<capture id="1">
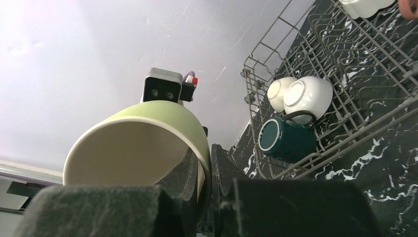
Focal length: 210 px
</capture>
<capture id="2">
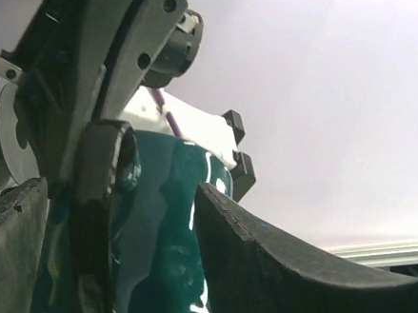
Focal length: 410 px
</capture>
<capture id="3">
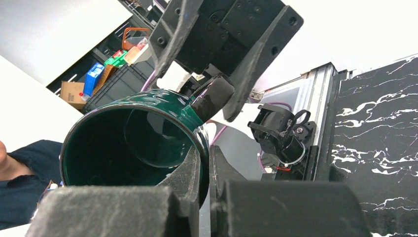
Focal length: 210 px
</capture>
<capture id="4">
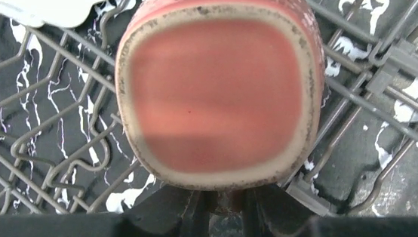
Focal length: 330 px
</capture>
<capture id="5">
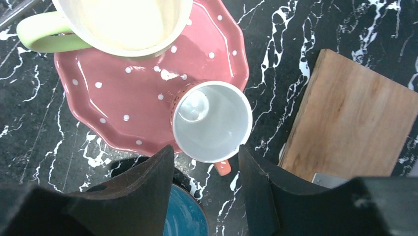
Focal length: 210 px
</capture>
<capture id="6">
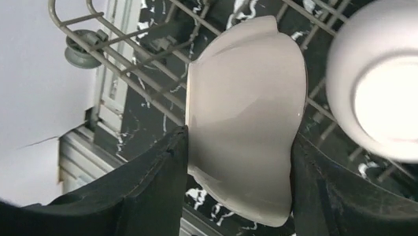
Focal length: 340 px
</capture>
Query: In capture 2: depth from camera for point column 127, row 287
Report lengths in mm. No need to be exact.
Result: about 143 mm
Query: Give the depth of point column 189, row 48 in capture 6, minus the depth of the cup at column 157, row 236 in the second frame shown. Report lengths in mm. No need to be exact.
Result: 167 mm
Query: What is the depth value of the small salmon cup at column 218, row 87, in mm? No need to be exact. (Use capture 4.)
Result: about 75 mm
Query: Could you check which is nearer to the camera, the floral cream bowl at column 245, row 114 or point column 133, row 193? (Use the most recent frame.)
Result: point column 133, row 193
